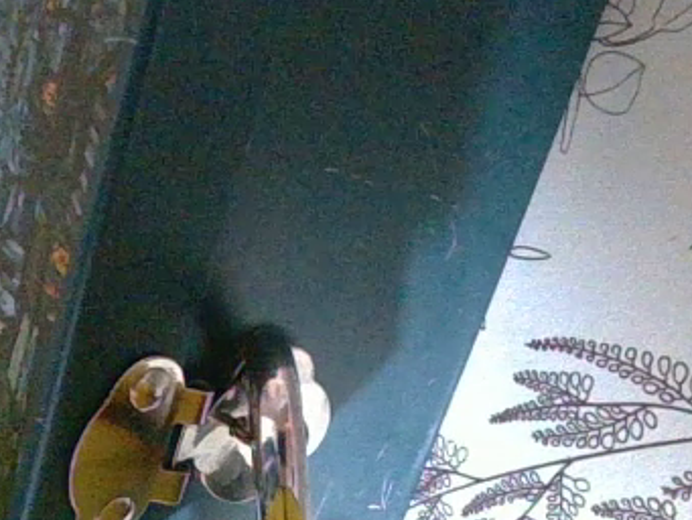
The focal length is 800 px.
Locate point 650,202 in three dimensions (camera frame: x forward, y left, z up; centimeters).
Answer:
(11.4, -4.2, 0.8)

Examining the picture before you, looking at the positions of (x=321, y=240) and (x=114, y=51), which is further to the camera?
(x=321, y=240)

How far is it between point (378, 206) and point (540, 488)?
53mm

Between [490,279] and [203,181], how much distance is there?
61 mm

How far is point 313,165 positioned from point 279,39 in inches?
0.63

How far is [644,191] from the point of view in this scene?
11.5cm

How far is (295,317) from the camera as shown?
10.0cm

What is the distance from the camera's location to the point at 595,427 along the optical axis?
0.117 m

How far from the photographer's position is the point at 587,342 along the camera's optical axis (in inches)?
4.67

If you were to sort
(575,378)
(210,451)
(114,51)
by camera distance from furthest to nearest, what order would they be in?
(575,378)
(210,451)
(114,51)

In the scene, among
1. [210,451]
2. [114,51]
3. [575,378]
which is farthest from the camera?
[575,378]

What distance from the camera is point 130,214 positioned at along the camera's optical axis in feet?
0.252

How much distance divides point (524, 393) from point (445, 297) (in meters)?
0.020

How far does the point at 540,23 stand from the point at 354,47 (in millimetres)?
35

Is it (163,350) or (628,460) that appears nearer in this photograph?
(163,350)

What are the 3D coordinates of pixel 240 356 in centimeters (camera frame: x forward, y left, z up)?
(9.5, 1.3, -1.2)

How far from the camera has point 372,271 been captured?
108mm

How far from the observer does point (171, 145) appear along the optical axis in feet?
0.253

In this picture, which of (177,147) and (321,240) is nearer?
(177,147)

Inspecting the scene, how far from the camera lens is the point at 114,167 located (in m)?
0.074

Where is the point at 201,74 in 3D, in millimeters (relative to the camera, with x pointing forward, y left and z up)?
(76, 14, 18)

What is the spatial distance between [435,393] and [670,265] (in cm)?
4.0

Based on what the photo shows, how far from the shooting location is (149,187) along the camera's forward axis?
7.7 centimetres
